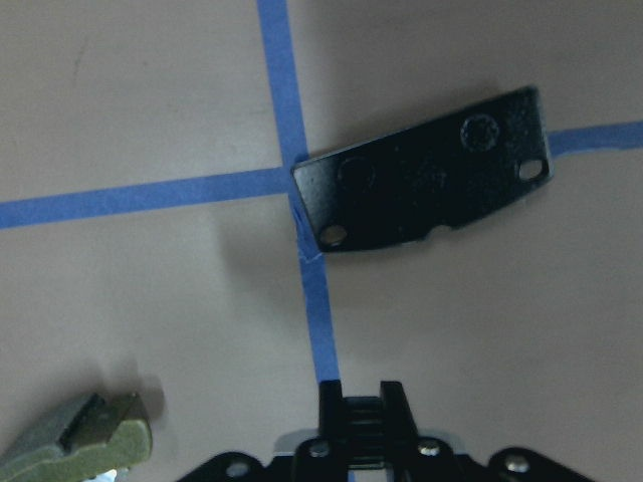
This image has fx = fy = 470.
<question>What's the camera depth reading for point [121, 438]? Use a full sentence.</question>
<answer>The depth of point [121, 438] is 181 mm.</answer>
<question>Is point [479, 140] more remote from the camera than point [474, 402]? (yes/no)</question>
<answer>no</answer>
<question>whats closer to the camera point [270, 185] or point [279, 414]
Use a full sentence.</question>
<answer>Between point [270, 185] and point [279, 414], the one that comes first in depth is point [270, 185].</answer>
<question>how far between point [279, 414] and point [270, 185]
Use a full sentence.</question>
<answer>The distance of point [279, 414] from point [270, 185] is about 100 mm.</answer>
